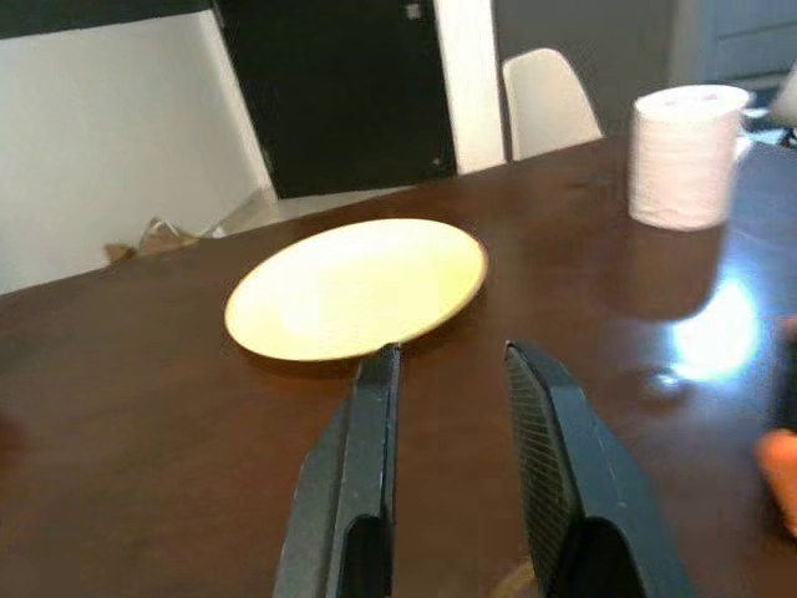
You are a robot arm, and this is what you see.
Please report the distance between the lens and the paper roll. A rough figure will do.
Somewhere near 37 cm.
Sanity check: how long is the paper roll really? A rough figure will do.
11 cm, roughly.
